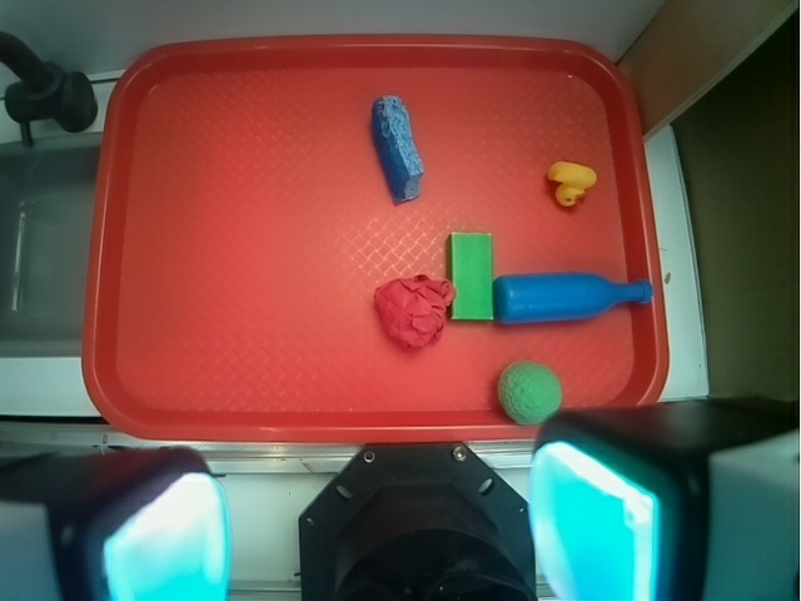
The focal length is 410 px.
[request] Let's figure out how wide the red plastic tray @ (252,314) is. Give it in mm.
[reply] Roughly 418 mm.
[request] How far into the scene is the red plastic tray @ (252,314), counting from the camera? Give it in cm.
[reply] 30.2 cm, roughly.
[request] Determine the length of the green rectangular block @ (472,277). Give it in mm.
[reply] Approximately 64 mm.
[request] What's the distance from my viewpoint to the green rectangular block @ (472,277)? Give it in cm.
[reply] 29.5 cm from the camera.
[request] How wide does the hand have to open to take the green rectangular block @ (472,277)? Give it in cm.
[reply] Around 3.2 cm across.
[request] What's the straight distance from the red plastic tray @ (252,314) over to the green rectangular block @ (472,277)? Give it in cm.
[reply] That's roughly 16.2 cm.
